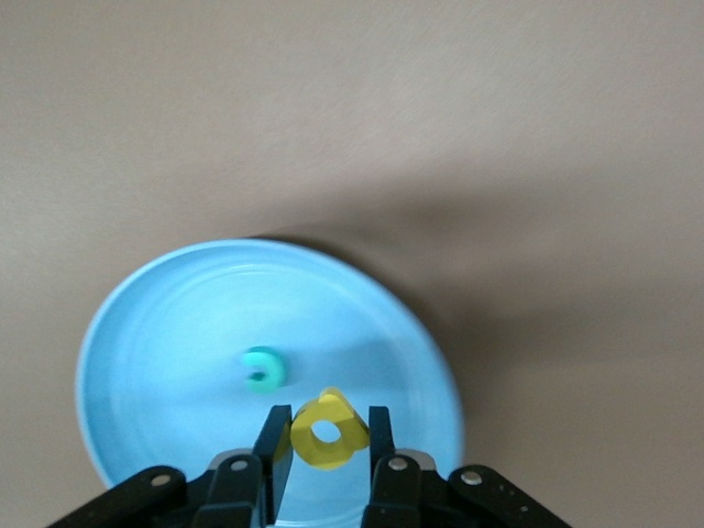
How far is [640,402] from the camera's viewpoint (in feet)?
0.687

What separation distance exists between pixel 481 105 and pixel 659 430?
0.183 metres

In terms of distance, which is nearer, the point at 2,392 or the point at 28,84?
the point at 28,84

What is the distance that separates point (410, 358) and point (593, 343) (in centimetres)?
8.9

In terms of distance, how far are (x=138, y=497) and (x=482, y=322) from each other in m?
0.160

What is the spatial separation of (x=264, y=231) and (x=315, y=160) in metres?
0.044

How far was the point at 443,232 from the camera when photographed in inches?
7.92

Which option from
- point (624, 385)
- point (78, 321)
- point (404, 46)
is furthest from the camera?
point (78, 321)

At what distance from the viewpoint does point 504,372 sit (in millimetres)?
214

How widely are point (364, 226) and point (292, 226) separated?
0.036 metres

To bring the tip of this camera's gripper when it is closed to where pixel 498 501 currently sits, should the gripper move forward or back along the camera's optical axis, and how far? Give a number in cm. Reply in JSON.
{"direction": "back", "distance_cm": 6.5}

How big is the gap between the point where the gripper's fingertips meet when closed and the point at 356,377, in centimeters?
5.6

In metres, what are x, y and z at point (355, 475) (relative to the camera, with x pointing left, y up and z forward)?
(0.000, -0.113, 0.233)

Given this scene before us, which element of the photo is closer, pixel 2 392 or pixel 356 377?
pixel 356 377

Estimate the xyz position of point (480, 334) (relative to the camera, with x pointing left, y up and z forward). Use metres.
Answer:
(-0.062, -0.033, 0.211)

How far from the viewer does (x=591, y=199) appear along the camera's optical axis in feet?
0.621

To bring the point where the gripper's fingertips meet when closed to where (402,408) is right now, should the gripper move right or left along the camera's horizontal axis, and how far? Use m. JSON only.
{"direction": "right", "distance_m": 0.034}

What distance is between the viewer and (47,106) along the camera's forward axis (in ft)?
0.694

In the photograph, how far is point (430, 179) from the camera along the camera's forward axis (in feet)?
0.644

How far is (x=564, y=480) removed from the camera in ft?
0.739

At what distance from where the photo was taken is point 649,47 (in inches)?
6.79

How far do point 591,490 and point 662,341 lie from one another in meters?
0.089

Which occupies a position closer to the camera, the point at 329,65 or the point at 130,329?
the point at 329,65

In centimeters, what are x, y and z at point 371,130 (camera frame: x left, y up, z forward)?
(-0.7, 6.3, 19.4)

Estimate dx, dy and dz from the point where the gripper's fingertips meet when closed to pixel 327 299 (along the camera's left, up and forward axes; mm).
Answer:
(3, 47, 43)

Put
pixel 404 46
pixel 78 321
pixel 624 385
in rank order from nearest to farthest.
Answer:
pixel 404 46
pixel 624 385
pixel 78 321

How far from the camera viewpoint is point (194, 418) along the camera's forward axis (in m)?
0.239
